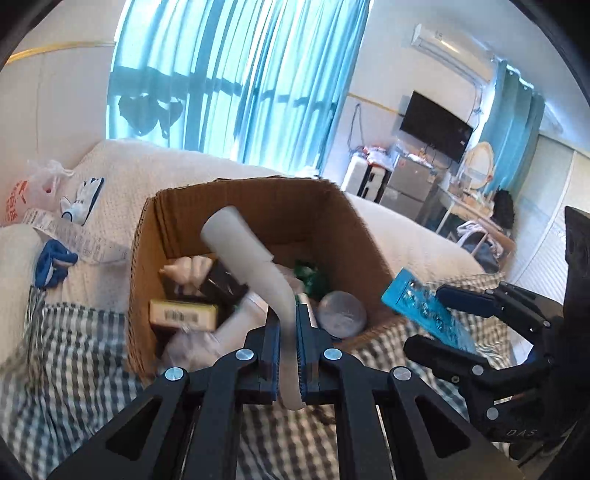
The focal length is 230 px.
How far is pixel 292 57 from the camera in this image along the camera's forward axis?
152.2cm

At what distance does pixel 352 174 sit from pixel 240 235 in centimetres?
173.2

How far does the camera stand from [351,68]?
1432 millimetres

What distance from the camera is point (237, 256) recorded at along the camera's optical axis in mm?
113

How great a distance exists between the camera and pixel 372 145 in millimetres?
1792

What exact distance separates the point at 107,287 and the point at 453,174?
2.502m

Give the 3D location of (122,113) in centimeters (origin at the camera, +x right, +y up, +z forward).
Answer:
(-73.1, 62.4, 67.2)

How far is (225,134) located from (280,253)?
1875 millimetres

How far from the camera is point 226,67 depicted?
1294 millimetres

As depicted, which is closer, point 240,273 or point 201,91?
point 240,273

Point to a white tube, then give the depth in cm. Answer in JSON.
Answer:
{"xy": [246, 250], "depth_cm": 11.3}

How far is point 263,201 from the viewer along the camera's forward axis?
31.8 centimetres

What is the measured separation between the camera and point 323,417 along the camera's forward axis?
0.238 meters

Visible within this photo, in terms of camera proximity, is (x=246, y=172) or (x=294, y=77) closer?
(x=246, y=172)

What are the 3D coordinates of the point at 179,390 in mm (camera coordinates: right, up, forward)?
(-32, -41, 54)

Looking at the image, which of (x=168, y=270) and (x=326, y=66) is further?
(x=326, y=66)

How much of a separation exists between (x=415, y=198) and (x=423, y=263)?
1.544 meters

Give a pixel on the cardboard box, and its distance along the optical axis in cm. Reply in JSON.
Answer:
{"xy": [258, 199], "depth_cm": 31.3}
